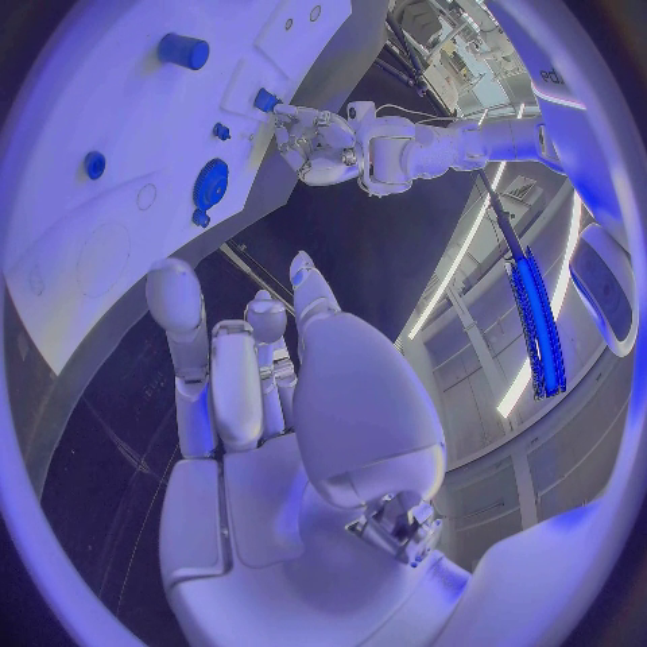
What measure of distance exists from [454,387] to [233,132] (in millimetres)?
2959

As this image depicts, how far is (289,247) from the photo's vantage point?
3.229ft

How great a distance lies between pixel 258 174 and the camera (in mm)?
335

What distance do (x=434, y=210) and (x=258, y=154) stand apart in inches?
42.97

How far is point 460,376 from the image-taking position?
2085mm

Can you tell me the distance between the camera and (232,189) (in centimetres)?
27.3

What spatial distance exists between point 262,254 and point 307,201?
0.35 meters

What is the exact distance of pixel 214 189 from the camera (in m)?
0.19

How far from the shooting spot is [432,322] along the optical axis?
9.084ft

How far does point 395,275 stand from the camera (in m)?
1.04

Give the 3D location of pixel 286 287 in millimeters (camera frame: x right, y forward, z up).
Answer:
(-182, 1063, 170)

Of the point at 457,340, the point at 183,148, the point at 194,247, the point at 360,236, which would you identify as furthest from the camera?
the point at 457,340

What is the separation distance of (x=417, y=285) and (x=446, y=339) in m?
2.08

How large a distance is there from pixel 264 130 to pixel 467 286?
12.106 feet

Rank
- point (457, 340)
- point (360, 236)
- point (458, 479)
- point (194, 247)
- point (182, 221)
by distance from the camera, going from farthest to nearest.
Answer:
point (457, 340) > point (458, 479) > point (360, 236) > point (194, 247) > point (182, 221)

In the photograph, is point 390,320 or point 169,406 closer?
point 169,406

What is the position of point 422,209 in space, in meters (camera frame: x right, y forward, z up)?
(0.631, 0.905, 0.547)

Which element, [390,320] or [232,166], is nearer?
[232,166]

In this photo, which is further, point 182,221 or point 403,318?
point 403,318

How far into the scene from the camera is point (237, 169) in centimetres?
24.6

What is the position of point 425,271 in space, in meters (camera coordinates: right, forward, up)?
(0.699, 1.041, 0.270)

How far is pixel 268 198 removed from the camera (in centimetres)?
50.5

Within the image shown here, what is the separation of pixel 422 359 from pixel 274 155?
2755mm
